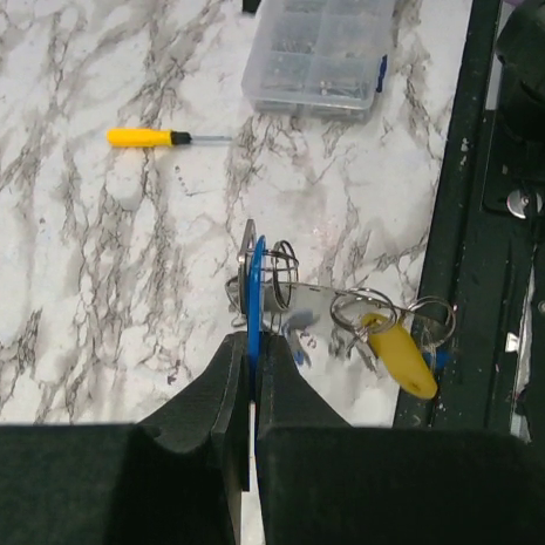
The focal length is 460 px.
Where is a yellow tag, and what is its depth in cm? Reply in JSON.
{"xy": [394, 345], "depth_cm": 37.6}
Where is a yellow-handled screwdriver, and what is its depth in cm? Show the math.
Location: (120, 137)
Endpoints: (107, 138), (230, 138)
Size in pixels = 230 - 107 = 123 px
Physical size ≈ 14.1 cm
Depth = focal length * physical size / size in pixels = 460 * 14.1 / 123 = 52.7 cm
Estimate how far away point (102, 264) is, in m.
0.49
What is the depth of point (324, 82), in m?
0.47
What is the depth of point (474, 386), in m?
0.39
